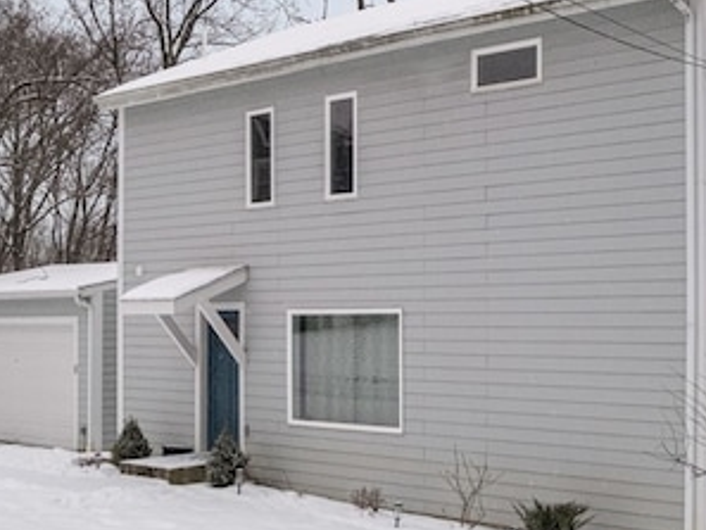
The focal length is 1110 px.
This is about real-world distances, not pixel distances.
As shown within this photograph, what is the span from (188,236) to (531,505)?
21.4 feet

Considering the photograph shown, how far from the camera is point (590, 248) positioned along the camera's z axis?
10.5 metres

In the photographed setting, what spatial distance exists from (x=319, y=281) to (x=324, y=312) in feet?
1.23

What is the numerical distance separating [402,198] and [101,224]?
24300 millimetres

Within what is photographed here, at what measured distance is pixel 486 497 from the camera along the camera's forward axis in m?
11.2

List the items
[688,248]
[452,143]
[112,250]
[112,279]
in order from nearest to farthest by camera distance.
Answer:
[688,248]
[452,143]
[112,279]
[112,250]

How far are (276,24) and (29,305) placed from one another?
14172 mm

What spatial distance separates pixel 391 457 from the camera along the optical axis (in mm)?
12249

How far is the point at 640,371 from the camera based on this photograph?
10044 mm

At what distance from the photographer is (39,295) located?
59.8ft

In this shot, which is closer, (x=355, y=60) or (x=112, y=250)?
(x=355, y=60)

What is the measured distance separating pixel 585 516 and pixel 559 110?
396 centimetres

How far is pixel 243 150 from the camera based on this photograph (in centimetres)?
1435

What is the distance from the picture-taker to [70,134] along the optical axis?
30570 mm

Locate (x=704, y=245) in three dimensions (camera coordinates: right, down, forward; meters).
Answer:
(3.15, -0.17, 9.69)

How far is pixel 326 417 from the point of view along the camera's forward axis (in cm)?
1310

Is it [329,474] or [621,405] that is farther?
[329,474]

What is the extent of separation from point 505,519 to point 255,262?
4.85 meters

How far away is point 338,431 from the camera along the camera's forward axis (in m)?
12.9

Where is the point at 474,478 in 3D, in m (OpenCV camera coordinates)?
(1.25, 2.21, 11.36)

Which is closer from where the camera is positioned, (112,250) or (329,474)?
(329,474)

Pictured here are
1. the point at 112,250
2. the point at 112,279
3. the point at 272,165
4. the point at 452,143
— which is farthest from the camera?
the point at 112,250

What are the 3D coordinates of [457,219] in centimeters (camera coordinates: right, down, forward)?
(111, -48, 1168)
